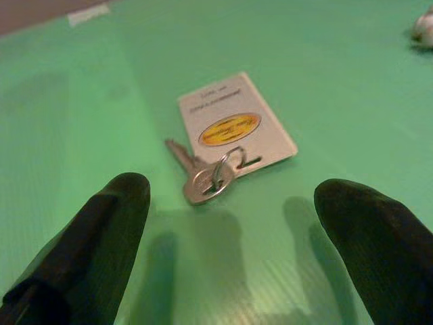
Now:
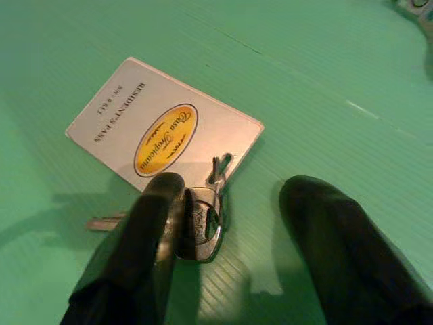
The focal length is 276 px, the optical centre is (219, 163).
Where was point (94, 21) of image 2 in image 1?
[207, 44]
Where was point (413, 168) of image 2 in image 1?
out of view
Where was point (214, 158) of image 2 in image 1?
moved
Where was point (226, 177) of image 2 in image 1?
moved
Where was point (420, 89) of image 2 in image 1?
out of view
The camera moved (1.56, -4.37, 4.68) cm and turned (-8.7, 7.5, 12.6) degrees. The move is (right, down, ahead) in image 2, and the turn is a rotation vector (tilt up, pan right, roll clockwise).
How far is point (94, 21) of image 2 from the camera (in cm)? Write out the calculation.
Same point in image 1: (207, 44)
Lens distortion: small
With the camera's turn undone = (207, 44) rotated by (8.7, -7.5, -12.6) degrees = (135, -2)
Disparity in x = 135 - 94 = 41 px
Pixels from centre = 135 - 219 = -84 px
Depth = (focal length * move right - pixels from centre * move ahead) / disparity = (276 * 1.56 - (-84) * 4.68) / 41 = (430.56 - (-393.12)) / 41 = 823.68 / 41 = 20.1 cm
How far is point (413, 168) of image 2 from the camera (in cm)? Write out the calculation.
Same point in image 1: out of view, so can't triangulate
Depth by eye: about 12.0 cm
